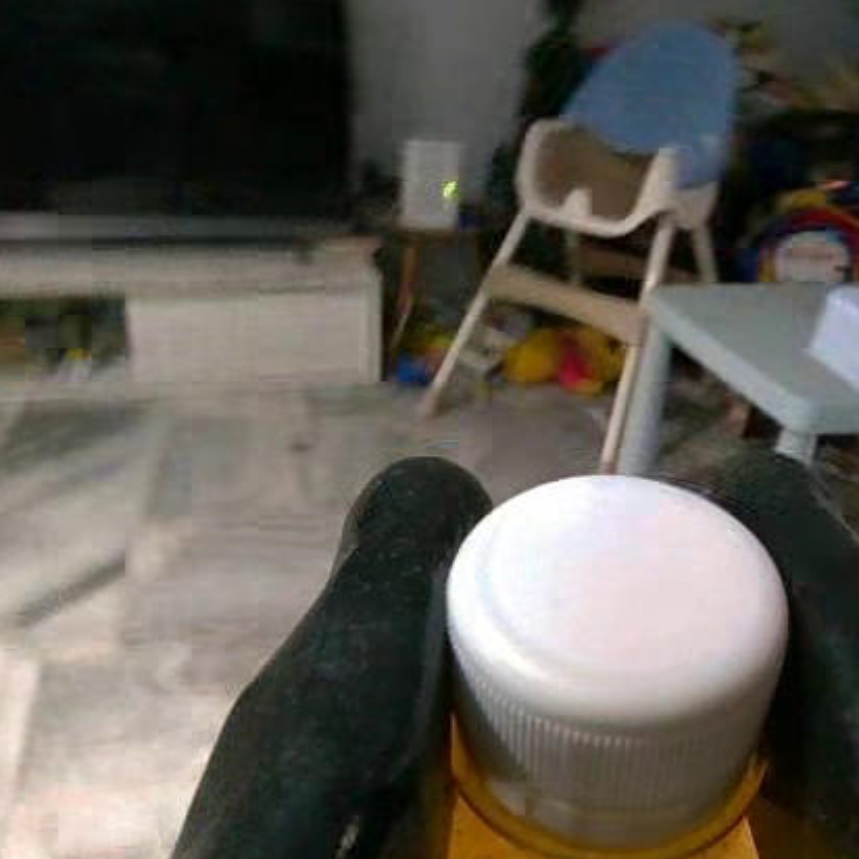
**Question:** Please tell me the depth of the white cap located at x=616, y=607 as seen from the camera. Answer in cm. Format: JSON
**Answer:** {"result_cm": 6.5}

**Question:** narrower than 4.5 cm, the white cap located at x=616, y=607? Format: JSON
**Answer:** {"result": true}

